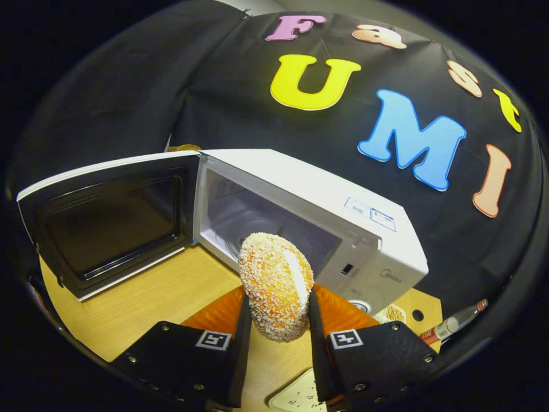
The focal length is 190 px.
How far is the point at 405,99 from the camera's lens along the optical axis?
1.239ft

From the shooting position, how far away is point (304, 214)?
0.229 m

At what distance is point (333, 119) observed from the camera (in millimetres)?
508

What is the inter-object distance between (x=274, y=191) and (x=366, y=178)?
41.4 cm

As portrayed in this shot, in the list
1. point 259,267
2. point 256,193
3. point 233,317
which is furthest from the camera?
point 256,193

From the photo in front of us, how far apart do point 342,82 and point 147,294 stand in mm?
819

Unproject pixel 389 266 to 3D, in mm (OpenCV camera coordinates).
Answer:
(133, 79, 170)

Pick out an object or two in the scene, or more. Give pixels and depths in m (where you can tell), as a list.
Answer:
- wooden table (152,297): 0.237 m
- bottle (450,327)
- white microwave (313,195): 0.245 m
- pale crumb coating (275,274): 0.121 m
- pale tray (301,395)

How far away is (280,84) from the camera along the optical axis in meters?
0.529

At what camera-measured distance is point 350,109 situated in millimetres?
473

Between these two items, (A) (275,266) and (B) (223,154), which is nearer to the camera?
(A) (275,266)

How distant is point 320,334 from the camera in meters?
0.068

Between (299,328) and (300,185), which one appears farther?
(300,185)

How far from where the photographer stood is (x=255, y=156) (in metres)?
0.368

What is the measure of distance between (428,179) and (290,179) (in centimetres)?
48.4

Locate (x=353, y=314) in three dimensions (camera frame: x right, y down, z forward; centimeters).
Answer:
(4.6, 7.2, 8.2)

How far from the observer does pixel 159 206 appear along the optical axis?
277 mm

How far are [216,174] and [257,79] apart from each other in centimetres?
56.1
